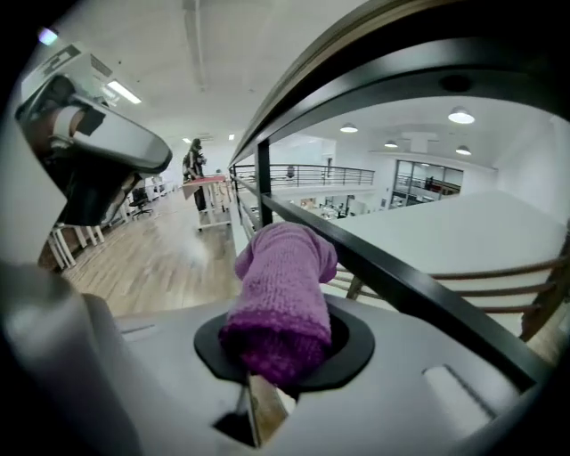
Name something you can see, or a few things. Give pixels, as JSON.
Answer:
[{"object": "black bar", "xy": [402, 283]}, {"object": "cloth", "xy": [283, 289]}, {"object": "distant person", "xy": [192, 160]}, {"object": "handrail", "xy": [356, 53]}]

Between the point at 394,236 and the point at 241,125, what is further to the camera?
the point at 241,125

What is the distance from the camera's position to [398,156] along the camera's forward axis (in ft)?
16.386

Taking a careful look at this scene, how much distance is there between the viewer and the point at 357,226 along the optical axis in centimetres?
182.9

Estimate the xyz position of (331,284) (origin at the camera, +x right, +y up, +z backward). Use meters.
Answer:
(0.770, -1.120, -2.302)

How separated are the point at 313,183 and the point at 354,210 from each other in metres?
4.282

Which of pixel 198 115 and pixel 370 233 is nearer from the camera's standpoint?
pixel 370 233

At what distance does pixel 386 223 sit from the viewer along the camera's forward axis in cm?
140.6

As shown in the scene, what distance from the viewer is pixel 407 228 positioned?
1.175 metres

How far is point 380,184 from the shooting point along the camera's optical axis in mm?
6440

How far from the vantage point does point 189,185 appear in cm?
149.9

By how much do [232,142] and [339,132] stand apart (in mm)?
5469

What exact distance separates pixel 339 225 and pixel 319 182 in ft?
13.308

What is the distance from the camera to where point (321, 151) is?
243.41 inches

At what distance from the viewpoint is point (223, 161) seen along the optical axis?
259.83 inches

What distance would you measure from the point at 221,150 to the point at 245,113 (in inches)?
158.80

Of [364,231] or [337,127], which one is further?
[337,127]

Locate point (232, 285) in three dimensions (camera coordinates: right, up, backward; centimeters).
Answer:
(-47.4, -50.8, -100.4)
